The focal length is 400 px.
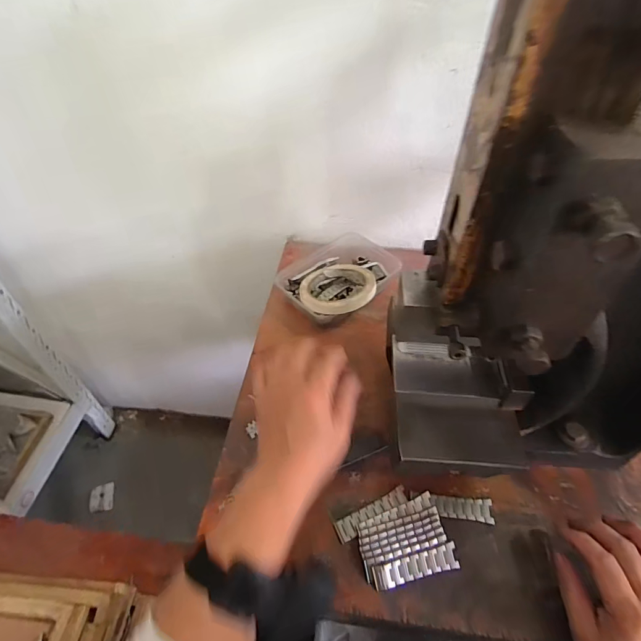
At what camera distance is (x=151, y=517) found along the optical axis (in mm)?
1134

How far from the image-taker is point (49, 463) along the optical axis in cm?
97.4

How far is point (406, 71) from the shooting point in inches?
19.14

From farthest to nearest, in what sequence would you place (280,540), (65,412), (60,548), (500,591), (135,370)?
(135,370), (65,412), (60,548), (500,591), (280,540)

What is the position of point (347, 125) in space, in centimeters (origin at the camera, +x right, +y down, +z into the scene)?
(3.8, -27.0, 55.0)

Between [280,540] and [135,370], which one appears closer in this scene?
[280,540]

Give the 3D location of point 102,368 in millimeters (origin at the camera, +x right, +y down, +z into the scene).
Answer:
(-607, 135, 1108)

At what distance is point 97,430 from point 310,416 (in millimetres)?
1080

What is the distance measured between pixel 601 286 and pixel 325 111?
0.44 metres

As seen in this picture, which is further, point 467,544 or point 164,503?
point 164,503

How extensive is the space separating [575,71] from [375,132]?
402 mm

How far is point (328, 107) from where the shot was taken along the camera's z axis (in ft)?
1.76

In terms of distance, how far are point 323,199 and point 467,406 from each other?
40.4cm

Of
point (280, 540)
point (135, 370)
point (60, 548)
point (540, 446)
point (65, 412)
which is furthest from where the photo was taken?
point (135, 370)

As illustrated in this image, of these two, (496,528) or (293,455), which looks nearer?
(293,455)

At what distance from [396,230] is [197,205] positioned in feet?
1.06

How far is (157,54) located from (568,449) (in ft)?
2.16

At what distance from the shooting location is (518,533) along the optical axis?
38.3 cm

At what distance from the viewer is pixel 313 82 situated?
0.52 metres

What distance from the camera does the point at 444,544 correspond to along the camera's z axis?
0.36 meters

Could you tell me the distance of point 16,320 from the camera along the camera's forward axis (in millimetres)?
824

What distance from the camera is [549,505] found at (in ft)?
1.30

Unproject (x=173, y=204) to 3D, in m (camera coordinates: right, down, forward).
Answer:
(-0.238, -0.189, 0.647)
